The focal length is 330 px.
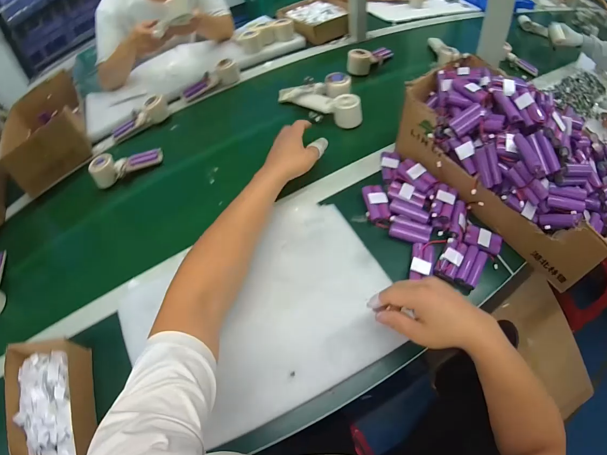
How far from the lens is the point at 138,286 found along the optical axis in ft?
1.605

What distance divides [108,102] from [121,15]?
0.999 ft

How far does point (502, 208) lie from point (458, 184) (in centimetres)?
8.3

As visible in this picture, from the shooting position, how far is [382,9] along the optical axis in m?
1.026

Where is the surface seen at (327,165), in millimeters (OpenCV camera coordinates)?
(47, -121, 634)

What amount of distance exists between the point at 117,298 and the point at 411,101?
22.90 inches

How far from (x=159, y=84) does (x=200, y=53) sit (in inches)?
6.25

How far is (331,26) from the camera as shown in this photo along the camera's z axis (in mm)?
850

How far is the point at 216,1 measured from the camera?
2.925ft

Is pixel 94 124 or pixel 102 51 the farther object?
pixel 102 51

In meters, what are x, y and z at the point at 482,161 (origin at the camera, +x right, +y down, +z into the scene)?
(0.271, -0.100, 0.440)

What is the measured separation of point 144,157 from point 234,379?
1.641 ft

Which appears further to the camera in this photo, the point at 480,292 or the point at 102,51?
the point at 102,51

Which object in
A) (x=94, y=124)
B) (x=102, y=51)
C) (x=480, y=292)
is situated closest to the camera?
(x=480, y=292)

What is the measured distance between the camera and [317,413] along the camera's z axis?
393 millimetres

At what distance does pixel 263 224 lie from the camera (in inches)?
18.60

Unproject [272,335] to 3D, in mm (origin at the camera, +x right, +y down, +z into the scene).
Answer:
(-41, 144, 423)

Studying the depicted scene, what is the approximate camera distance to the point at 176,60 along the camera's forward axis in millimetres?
849

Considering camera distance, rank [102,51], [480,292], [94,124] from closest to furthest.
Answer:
[480,292] → [94,124] → [102,51]

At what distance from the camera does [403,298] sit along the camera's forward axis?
35.4 centimetres

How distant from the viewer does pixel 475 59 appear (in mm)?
517

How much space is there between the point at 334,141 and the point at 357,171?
0.098 m
